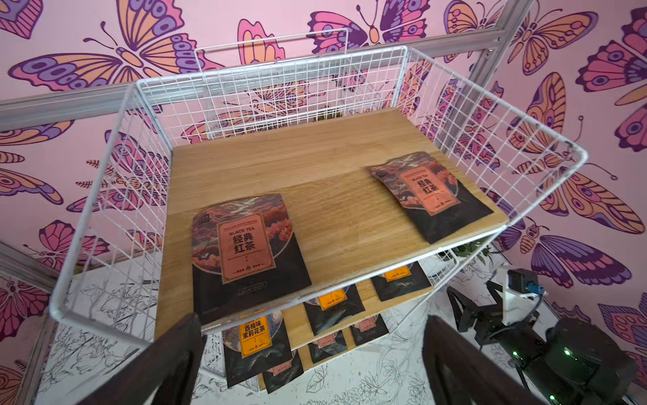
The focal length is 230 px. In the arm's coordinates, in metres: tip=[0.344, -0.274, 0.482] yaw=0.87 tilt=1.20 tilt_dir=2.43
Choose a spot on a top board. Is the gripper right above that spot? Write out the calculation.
Top board: at (315, 168)
Spot straight below the gripper: (310, 352)
Gap right in the picture ≈ 0.005 m
Gap up in the picture ≈ 0.156 m
Picture right, in the arm's axes = (cos(yaw), sin(yaw)) = (cos(0.87), sin(0.87)) = (0.645, 0.764)
Picture up, in the arm's axes = (-sin(yaw), cos(yaw)) = (-0.764, 0.645)
Move = gap right * picture right + gap up * picture up = 0.005 * (0.645, 0.764) + 0.156 * (-0.764, 0.645) = (-0.116, 0.104) m
Target = tip + move = (0.344, -0.274) + (-0.116, 0.104) = (0.228, -0.170) m
Length of the move = sqrt((-0.116)^2 + 0.104^2) = 0.156 m
Lined up (within 0.02 m)? 0.156 >= 0.02, so no
